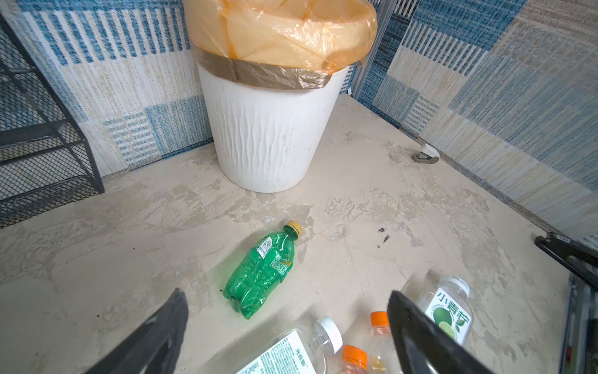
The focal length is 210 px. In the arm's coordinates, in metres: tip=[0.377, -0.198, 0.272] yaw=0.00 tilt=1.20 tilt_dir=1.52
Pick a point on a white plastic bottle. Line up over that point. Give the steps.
White plastic bottle: at (302, 348)
Where the gripper would land: (263, 353)
Gap right in the picture ≈ 0.048 m
Gap up in the picture ≈ 0.004 m
Picture right, in the arm's axes = (cos(yaw), sin(yaw)) = (cos(0.00), sin(0.00)) = (1.000, 0.000)
Picture up, in the arm's axes = (-sin(yaw), cos(yaw)) = (0.000, 1.000)
Move = gap right · picture right + gap up · picture up = 0.048 · (1.000, 0.000) + 0.004 · (0.000, 1.000) = (0.048, 0.004) m
New position = tip + move = (0.377, -0.198) + (0.048, 0.004) = (0.425, -0.194) m
Length of the move = √(0.048² + 0.004²) = 0.048 m
Lined up already (within 0.02 m)? 0.048 ≥ 0.02, so no
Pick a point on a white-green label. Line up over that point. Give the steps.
White-green label: at (445, 312)
Where the gripper would land: (263, 353)
Gap right in the picture ≈ 0.269 m
Gap up in the picture ≈ 0.045 m
Picture right, in the arm's axes = (cos(yaw), sin(yaw)) = (cos(0.00), sin(0.00)) = (1.000, 0.000)
Picture up, in the arm's axes = (-sin(yaw), cos(yaw)) = (0.000, 1.000)
Move = gap right · picture right + gap up · picture up = 0.269 · (1.000, 0.000) + 0.045 · (0.000, 1.000) = (0.269, 0.045) m
New position = tip + move = (0.377, -0.198) + (0.269, 0.045) = (0.646, -0.153) m
Length of the move = √(0.269² + 0.045²) = 0.273 m
Lined up already (within 0.02 m)? 0.273 ≥ 0.02, so no
